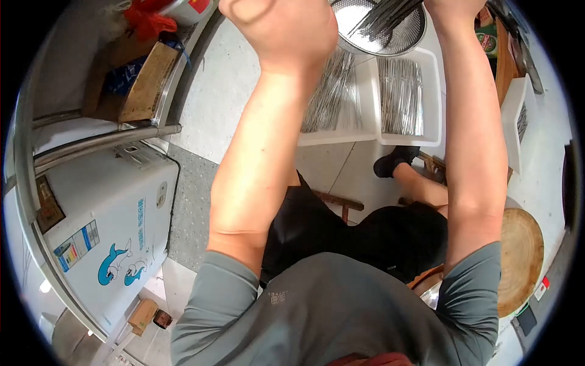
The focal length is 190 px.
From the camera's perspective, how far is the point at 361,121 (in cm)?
68.0

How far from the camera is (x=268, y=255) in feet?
1.172

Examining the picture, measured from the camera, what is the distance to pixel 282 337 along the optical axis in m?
0.155

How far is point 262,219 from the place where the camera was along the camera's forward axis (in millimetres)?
235

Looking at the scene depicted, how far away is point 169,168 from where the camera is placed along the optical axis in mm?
694

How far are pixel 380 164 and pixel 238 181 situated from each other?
0.685 metres

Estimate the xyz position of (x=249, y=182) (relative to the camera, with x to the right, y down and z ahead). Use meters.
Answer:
(-0.043, -0.004, 0.186)

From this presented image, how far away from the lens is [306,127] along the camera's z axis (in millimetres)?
701

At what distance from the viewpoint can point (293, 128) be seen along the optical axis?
16.8 centimetres

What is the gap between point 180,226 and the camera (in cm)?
90.4

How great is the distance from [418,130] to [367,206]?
421 mm

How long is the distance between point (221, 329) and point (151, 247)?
33.57 inches

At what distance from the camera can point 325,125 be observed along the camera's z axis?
0.701 metres

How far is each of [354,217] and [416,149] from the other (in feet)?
1.356

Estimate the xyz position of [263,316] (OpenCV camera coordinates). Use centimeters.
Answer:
(-3.4, 14.8, 17.7)

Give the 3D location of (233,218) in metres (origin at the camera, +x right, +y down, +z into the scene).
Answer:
(-0.067, 0.035, 0.206)

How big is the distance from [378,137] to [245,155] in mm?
570
